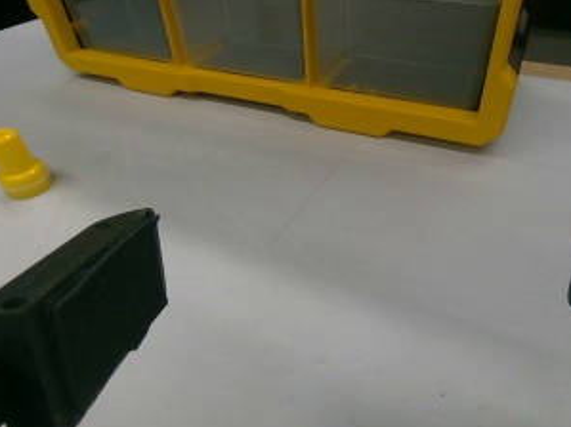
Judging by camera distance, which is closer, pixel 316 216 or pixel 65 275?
pixel 65 275

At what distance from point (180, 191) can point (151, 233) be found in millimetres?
179

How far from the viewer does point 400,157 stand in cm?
26.6

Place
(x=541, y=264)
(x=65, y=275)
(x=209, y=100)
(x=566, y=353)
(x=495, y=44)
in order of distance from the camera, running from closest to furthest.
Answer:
(x=65, y=275) < (x=566, y=353) < (x=541, y=264) < (x=495, y=44) < (x=209, y=100)

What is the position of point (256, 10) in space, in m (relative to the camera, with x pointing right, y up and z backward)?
(-0.019, 0.140, -0.288)

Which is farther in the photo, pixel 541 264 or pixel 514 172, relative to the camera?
pixel 514 172

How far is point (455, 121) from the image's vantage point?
0.249 metres

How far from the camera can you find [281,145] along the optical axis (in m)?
0.291

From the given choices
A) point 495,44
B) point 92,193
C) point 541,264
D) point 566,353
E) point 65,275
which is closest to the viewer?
point 65,275

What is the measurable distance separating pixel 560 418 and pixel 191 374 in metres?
0.134

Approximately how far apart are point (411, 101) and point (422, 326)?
161mm

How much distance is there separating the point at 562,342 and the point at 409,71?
0.180 meters

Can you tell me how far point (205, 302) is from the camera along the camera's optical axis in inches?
7.55

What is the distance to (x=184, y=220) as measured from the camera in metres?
0.238

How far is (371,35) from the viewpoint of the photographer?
0.846ft

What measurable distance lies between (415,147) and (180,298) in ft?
0.578

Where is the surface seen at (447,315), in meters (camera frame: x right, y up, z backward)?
(0.069, -0.043, -0.170)

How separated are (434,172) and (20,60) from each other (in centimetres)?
45.2

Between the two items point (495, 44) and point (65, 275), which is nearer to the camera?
point (65, 275)

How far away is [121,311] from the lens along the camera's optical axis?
0.248ft

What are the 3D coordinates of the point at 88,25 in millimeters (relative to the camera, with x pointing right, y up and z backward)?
(-170, 165, -381)

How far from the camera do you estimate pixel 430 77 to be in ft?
0.833

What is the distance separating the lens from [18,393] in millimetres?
60
